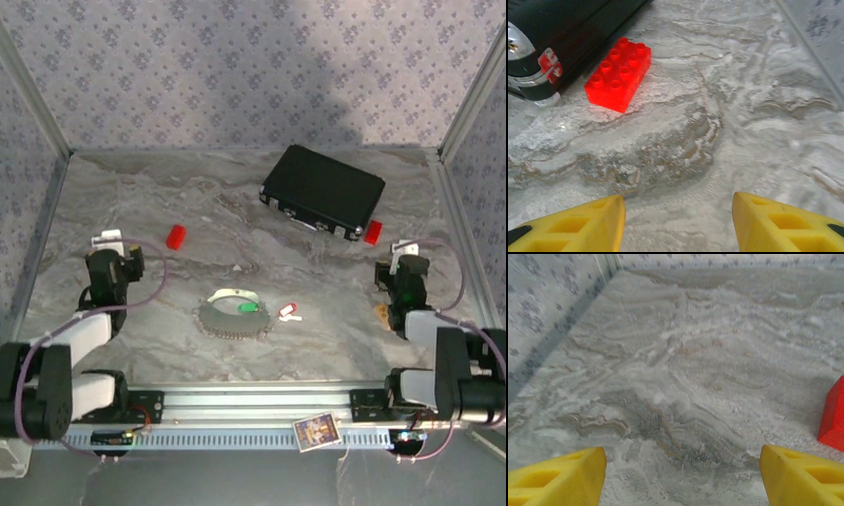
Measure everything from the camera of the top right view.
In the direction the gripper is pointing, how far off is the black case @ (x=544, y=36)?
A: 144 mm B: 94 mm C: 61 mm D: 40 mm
C
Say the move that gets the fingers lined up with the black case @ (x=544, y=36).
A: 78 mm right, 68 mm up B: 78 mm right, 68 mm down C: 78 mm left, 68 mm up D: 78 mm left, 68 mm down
C
